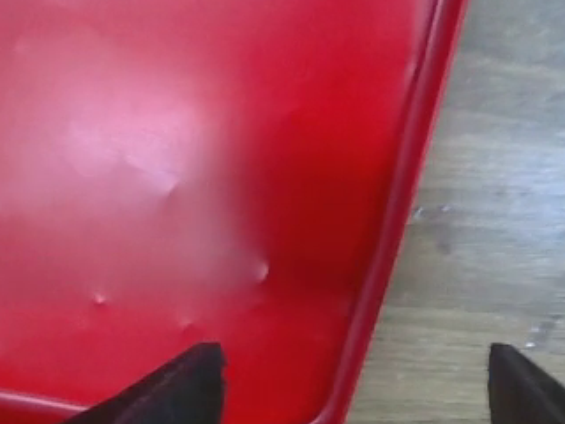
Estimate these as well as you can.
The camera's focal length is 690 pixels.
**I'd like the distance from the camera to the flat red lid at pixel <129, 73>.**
17.0 centimetres

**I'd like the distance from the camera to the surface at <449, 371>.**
19.0 centimetres

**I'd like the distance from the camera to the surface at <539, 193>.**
17.0 centimetres

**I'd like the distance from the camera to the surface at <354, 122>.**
16.9 centimetres

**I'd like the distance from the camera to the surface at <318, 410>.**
19.6 centimetres

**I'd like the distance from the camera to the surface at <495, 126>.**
16.6 centimetres

